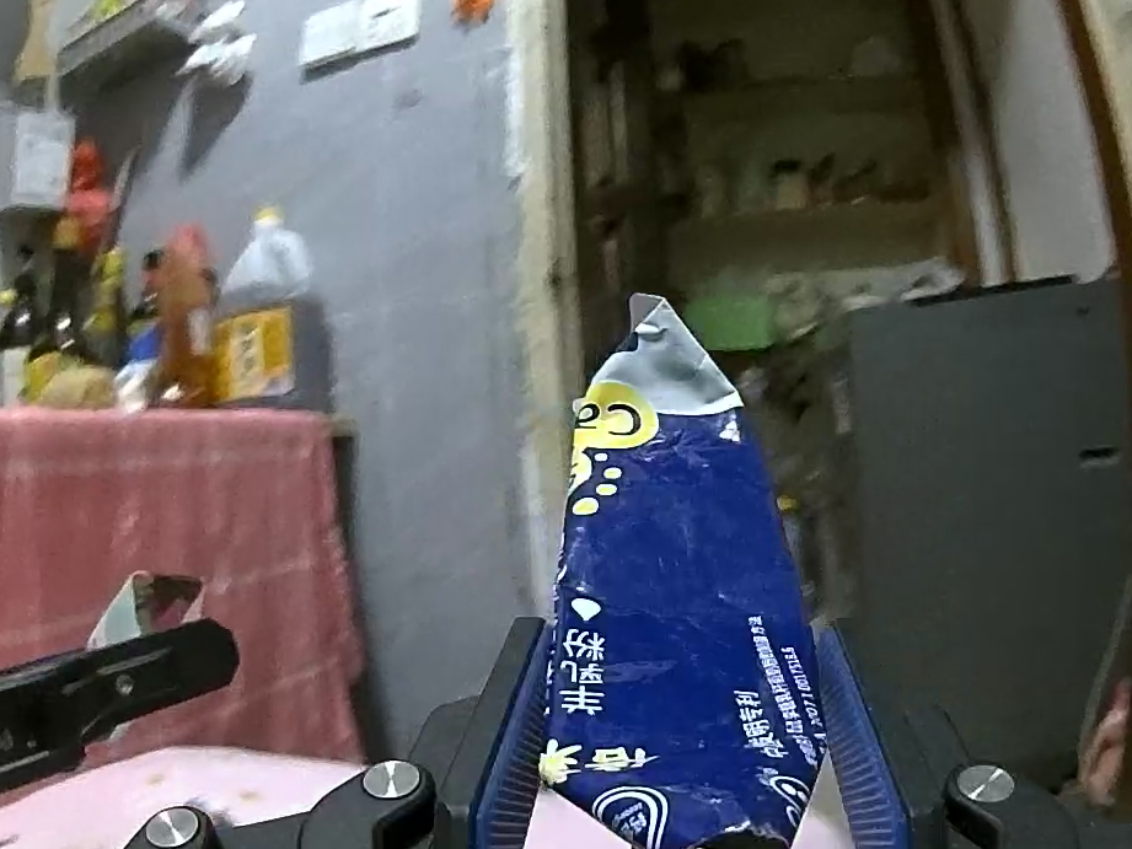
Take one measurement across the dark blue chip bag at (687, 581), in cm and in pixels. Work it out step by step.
Physical size ~ 4.3 cm
Opposite edges: (559, 571), (799, 590)
Size in the image = sqrt((799 - 559)**2 + (590 - 571)**2) = 241 px
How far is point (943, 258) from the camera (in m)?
1.930
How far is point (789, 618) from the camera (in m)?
0.126
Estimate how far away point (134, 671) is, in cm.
13.1
